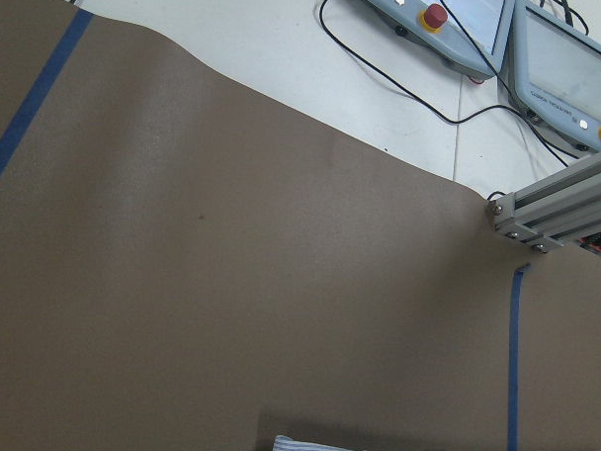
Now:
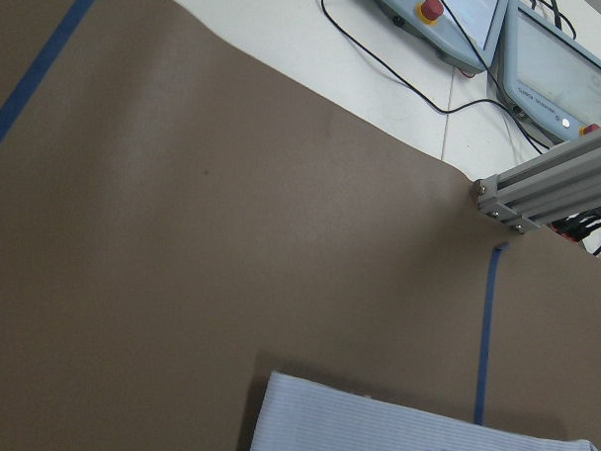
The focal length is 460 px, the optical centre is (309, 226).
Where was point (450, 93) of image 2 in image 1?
[459, 102]
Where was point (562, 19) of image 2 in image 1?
[573, 14]
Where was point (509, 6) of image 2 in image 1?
[516, 6]
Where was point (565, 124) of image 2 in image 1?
[583, 125]
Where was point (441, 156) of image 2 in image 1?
[453, 172]
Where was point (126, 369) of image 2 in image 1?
out of view
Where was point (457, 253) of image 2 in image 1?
[475, 280]
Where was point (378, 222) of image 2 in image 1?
[388, 254]
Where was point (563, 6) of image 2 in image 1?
[573, 0]
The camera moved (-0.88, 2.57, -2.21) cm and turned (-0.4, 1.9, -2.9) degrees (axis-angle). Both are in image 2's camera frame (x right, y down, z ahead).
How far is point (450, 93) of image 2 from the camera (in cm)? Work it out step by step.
In image 1: (459, 102)
Lens distortion: small
Corrected for the turn = (459, 102) rotated by (0.4, -1.9, 2.9) degrees = (449, 107)
Disparity in y = 107 − 93 = 14 px
Pixels from centre = 107 − 226 = -119 px
Depth = (focal length × move down − pixels from centre × move ahead) / disparity = (460 × 2.57 − (-119) × (-2.21)) / 14 = (1182.2 − 262.99) / 14 = 919.21 / 14 = 65.7 cm
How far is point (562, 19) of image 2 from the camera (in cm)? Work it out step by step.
In image 1: (573, 14)
Lens distortion: small
Corrected for the turn = (573, 14) rotated by (0.4, -1.9, 2.9) degrees = (564, 27)
Disparity in y = 27 − 19 = 8 px, too small to triangulate
Depth ≈ 89.4 cm
